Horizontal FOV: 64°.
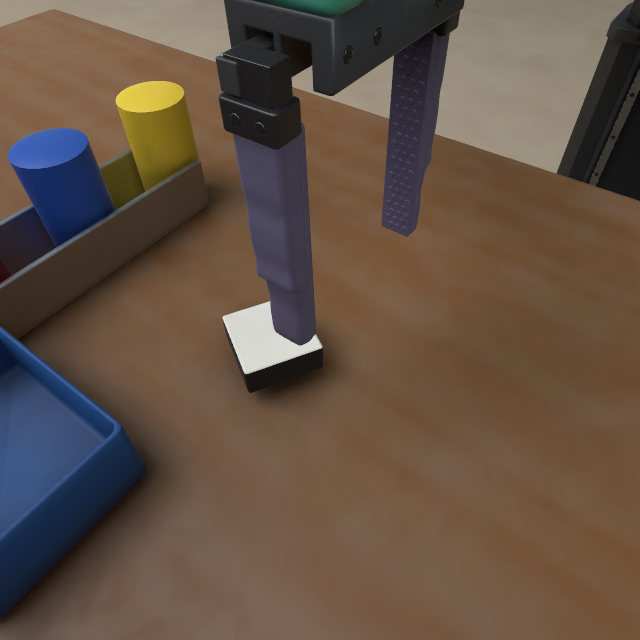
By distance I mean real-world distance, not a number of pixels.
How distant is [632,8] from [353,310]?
58.8cm

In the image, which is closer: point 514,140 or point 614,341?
point 614,341

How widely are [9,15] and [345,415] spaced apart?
157.79 inches

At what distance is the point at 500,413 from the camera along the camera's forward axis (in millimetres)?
311

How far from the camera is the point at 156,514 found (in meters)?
0.28

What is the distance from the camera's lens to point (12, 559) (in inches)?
9.05

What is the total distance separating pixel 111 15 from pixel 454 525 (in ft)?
12.37

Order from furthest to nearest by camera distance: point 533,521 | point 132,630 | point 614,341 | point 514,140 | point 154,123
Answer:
point 514,140 → point 154,123 → point 614,341 → point 533,521 → point 132,630

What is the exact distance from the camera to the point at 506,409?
31.2 centimetres

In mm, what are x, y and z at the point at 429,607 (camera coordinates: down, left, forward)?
(138, -52, 243)

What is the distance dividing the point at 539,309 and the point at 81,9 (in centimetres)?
386.6

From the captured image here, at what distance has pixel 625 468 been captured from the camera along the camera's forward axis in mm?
286

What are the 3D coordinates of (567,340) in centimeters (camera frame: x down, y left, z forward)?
(1.4, -16.9, 34.6)

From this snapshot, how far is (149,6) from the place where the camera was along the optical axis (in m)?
3.25

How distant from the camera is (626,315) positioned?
0.36 m

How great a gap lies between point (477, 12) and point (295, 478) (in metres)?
3.52

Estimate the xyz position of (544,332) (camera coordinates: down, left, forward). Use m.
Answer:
(0.009, -0.155, 0.351)

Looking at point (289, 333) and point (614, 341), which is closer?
point (289, 333)

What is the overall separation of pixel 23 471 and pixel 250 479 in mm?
129

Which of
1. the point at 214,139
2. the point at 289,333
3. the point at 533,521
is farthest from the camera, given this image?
the point at 214,139

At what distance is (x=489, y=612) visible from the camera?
241 mm

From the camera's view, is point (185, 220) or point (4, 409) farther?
point (185, 220)

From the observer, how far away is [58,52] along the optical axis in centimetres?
68.3
